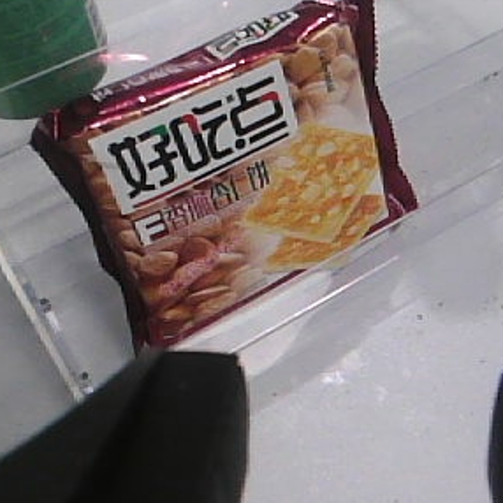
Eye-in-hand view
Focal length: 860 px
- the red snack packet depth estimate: 13.8 inches
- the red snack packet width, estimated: 5.3 inches
